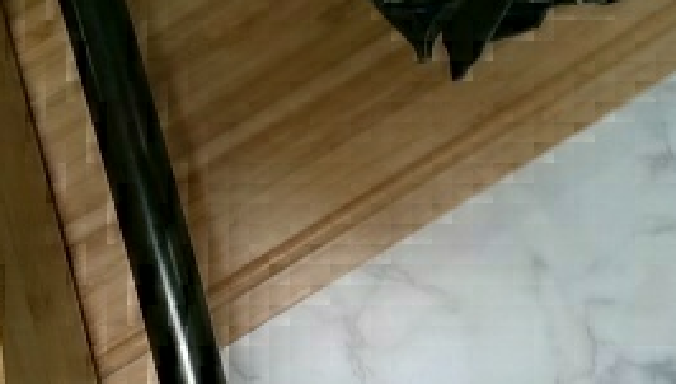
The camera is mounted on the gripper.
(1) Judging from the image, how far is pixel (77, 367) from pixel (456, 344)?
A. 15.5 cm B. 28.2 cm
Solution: A
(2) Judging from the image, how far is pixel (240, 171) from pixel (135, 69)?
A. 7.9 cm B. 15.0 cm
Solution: A
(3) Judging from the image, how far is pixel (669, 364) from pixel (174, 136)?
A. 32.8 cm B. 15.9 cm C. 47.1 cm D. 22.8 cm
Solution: D
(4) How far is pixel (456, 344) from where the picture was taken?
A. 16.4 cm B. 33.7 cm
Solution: B
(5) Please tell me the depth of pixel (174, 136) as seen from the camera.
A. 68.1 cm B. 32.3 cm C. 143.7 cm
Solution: B
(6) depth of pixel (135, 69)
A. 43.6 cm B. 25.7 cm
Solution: B
